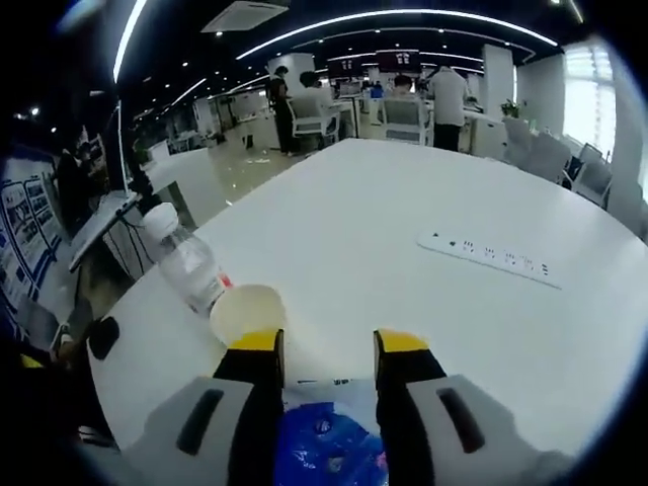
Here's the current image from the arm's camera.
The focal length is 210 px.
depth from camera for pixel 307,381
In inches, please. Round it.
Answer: Depth: 7 in.
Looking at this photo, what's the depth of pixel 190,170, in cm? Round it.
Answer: Somewhere near 148 cm.
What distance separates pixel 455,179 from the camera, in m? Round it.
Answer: It's 0.49 m away.
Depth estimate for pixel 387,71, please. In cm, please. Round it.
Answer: Pixel 387,71 sits about 220 cm away.
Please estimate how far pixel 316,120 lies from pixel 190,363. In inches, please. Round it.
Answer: It's about 110 in.
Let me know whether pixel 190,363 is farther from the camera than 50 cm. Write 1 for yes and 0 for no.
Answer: 0
